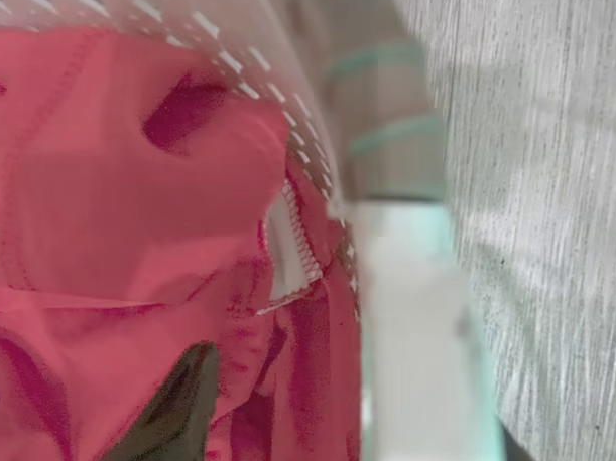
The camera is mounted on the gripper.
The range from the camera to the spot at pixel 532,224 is 0.186 m.
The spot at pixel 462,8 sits 0.191 m from the camera.
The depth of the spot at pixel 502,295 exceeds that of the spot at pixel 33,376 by 0.036 m.
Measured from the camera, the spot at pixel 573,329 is 0.183 m away.
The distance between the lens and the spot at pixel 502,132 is 0.188 m.
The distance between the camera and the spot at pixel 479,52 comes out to 0.190 m.
